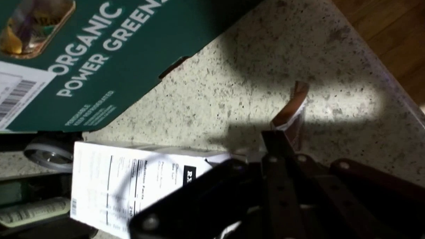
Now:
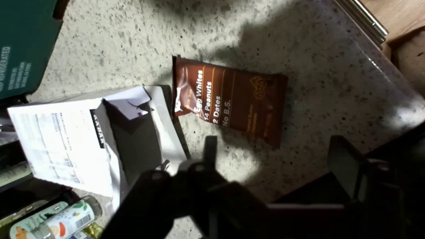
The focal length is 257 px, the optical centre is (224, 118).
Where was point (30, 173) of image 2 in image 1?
[68, 212]
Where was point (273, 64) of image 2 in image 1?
[376, 165]
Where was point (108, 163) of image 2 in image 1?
hidden
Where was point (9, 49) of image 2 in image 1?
[112, 93]
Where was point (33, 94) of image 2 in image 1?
[92, 132]
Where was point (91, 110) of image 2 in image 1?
[187, 167]
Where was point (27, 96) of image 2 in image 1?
[84, 133]
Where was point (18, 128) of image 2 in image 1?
[79, 164]
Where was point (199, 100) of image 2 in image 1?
hidden
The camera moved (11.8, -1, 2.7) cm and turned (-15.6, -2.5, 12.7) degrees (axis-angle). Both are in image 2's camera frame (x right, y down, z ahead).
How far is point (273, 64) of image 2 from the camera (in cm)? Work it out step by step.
Match in image 1: (376, 165)
Lens distortion: small
Corrected for the turn = (376, 165) rotated by (15.6, 2.5, -12.7) degrees = (391, 58)
Parallax in x = 391 - 273 = 118 px
Pixels from centre = 391 - 224 = 167 px
Depth = (focal length · move right - pixels from centre · move ahead) / parallax = (257 · 11.8 - 167 · 2.7) / 118 = (3032.6 - 450.9) / 118 = 2581.7 / 118 = 21.9 cm
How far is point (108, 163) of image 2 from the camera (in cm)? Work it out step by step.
Match in image 1: hidden, so can't triangulate
Depth by eye ≈ 28.2 cm
